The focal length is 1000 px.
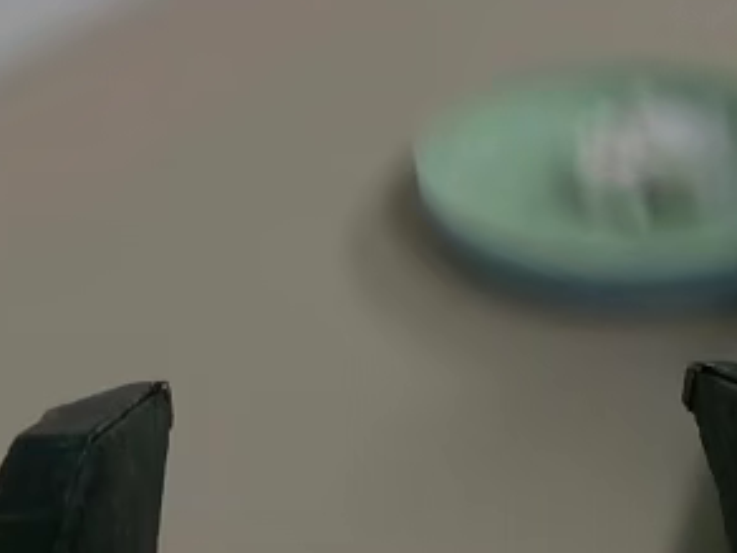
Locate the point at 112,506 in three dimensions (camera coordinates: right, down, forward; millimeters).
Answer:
(-20, 18, 77)

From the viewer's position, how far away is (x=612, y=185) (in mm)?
467

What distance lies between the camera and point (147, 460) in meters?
0.090

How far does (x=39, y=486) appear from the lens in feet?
0.235

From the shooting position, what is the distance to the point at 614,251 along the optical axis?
0.413 m

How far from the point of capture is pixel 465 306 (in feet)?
1.367

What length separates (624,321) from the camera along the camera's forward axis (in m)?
0.400

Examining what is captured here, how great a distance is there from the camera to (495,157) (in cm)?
49.9

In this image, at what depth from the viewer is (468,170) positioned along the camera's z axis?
1.597 ft

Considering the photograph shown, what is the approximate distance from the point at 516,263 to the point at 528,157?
9.0 centimetres

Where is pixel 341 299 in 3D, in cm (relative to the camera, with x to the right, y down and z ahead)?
(-1.2, 1.0, 42.9)

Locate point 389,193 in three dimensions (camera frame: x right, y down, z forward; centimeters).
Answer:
(1.0, -4.0, 48.9)

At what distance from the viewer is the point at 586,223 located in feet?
1.469
